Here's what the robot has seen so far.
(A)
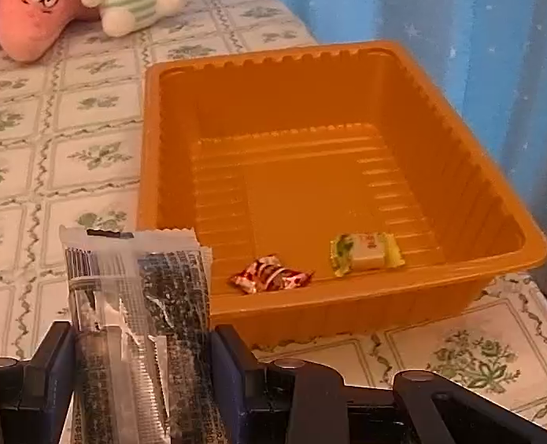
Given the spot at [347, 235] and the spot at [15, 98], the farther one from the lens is the spot at [15, 98].
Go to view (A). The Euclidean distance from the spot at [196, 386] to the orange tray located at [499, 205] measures 247 mm.
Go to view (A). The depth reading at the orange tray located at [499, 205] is 325 mm.
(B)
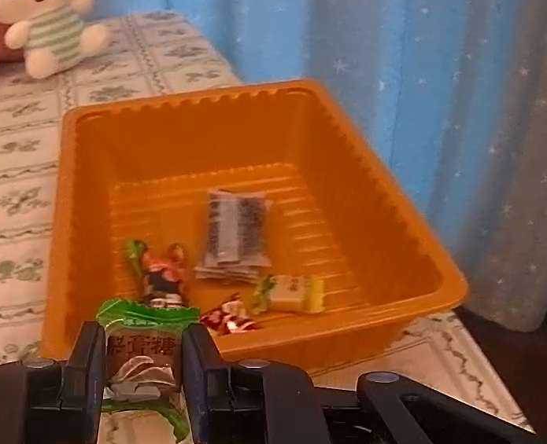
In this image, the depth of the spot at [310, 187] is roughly 478 mm.
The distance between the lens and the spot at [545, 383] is 1257 mm.
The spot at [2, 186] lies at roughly 478 mm from the camera.
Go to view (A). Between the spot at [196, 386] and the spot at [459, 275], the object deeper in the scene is the spot at [459, 275].
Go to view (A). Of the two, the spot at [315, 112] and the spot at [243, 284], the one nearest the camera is the spot at [243, 284].
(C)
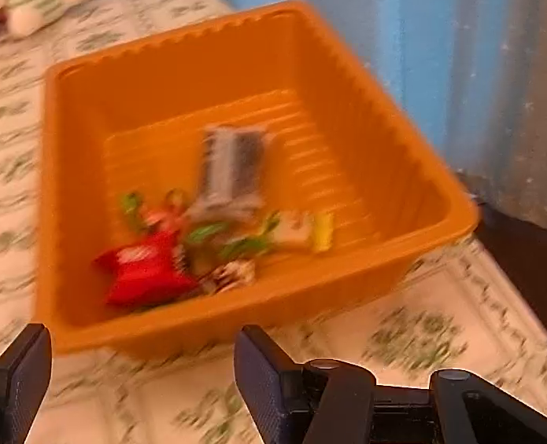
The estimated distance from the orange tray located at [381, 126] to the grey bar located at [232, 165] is 102 mm.
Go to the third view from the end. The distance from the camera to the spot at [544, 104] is 1095 mm.
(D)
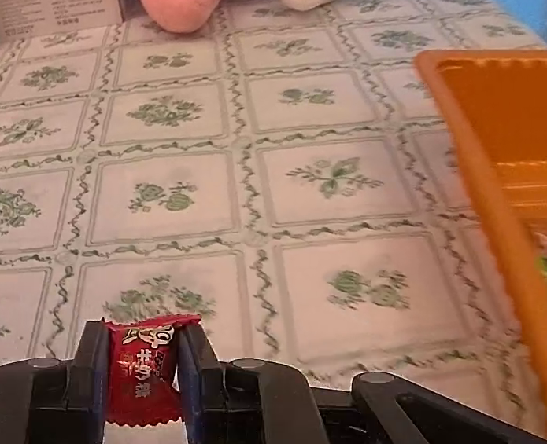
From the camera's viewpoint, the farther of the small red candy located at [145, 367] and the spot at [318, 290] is the spot at [318, 290].
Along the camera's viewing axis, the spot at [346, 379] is 245 mm out.
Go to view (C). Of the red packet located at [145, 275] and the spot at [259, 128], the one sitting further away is the spot at [259, 128].
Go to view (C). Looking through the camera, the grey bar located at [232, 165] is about 384 mm away.
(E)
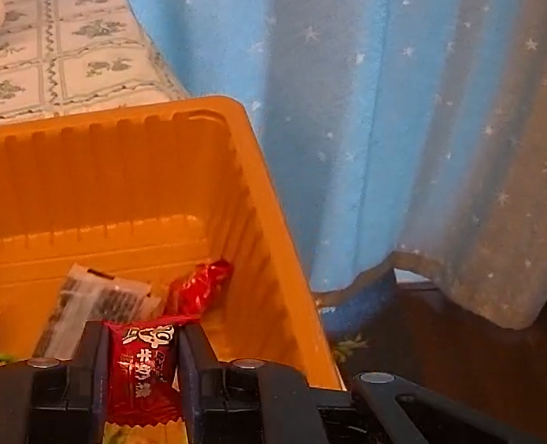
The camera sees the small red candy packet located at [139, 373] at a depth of 127 mm.
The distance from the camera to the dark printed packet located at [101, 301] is 279 mm.
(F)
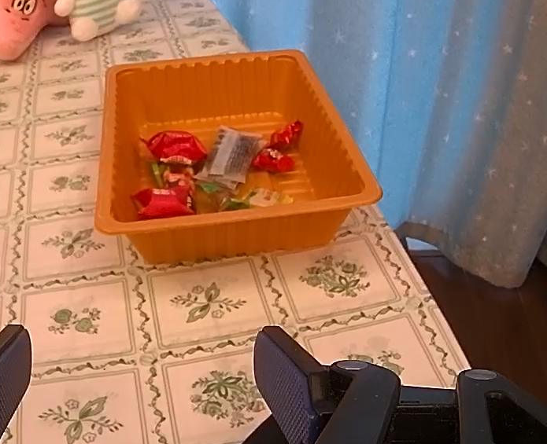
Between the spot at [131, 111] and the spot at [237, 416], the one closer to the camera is the spot at [237, 416].
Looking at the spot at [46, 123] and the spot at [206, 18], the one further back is the spot at [206, 18].
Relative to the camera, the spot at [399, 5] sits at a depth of 1100 mm.
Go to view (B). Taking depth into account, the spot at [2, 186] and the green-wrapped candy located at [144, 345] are 406 mm apart.
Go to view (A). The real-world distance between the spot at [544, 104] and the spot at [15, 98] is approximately 987 mm.
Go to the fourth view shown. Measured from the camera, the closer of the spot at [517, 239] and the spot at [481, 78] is the spot at [517, 239].
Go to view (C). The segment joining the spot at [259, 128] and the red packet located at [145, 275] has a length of 184 mm.
